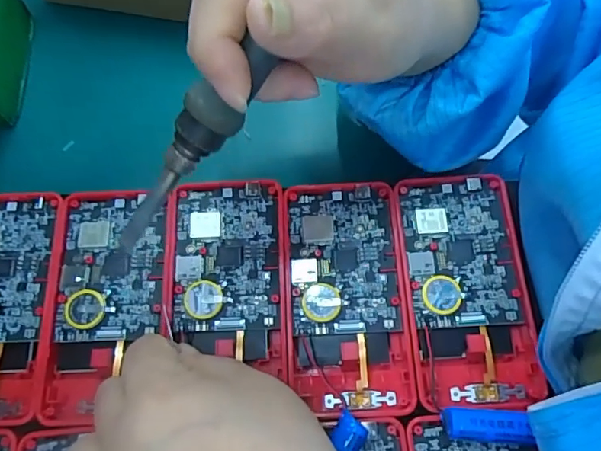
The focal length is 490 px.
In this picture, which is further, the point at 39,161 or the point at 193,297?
the point at 39,161

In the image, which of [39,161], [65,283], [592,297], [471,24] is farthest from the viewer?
[39,161]

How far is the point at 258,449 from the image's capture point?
0.171 metres

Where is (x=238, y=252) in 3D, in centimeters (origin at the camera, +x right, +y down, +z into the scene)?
(-3.4, 1.5, 27.0)

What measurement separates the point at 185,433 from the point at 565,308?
0.471 feet

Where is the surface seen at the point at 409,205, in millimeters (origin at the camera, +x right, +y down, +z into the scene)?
(61, -11, 277)

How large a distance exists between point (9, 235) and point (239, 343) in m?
0.145

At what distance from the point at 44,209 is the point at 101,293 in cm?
6.3

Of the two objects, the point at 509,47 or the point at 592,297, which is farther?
the point at 509,47

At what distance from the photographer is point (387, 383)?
24.9 centimetres

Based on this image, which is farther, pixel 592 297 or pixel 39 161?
pixel 39 161

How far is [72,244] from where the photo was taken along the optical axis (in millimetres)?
275

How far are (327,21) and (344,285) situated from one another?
0.474 ft

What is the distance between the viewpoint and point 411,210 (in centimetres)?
27.5

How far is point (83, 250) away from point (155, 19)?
175mm

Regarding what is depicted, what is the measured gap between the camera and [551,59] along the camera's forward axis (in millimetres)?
295

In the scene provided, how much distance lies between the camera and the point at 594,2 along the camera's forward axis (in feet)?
0.862

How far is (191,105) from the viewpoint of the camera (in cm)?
18.0

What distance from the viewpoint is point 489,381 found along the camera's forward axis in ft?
0.806

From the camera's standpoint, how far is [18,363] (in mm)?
258

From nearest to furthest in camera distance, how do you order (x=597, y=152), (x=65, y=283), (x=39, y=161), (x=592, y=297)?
(x=592, y=297), (x=597, y=152), (x=65, y=283), (x=39, y=161)

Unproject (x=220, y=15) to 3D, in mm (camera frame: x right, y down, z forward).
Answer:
(-25, -67, 158)

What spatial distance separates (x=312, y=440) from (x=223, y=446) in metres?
0.032
